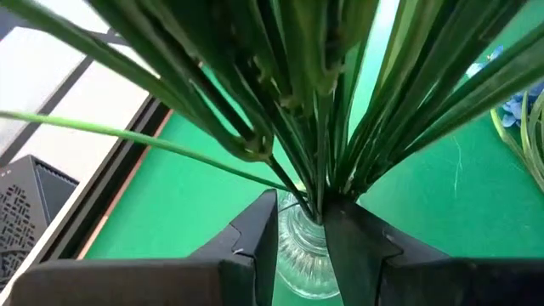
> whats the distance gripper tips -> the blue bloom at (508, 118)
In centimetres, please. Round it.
About 27 cm straight-line.
